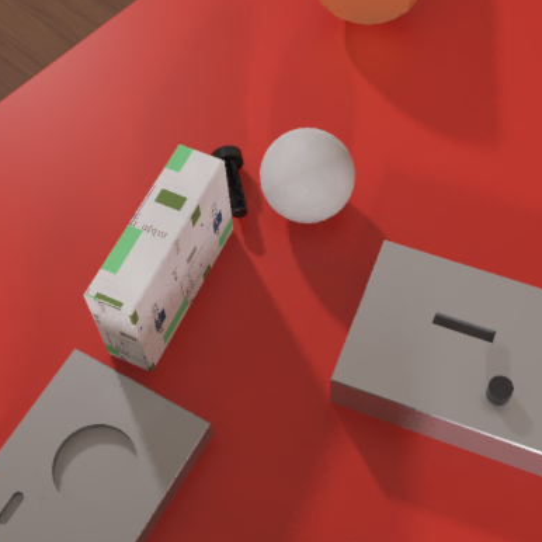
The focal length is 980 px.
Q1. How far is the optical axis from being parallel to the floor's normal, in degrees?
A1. 29

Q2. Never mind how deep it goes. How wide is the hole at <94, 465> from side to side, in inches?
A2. 1.3

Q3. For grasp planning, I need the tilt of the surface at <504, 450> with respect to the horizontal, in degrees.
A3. 90

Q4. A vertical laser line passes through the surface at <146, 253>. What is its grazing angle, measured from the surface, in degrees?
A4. 90

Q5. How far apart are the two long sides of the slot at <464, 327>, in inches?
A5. 0.2

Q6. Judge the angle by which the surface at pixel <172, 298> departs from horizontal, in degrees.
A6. 90

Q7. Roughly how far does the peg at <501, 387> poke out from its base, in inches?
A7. 0.3

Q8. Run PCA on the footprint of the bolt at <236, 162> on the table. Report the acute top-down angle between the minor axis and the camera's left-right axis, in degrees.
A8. 9

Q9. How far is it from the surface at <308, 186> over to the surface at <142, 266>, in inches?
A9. 3.3

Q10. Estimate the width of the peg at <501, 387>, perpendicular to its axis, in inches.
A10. 0.4

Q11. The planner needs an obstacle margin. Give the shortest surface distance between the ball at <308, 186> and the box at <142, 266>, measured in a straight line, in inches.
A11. 0.6

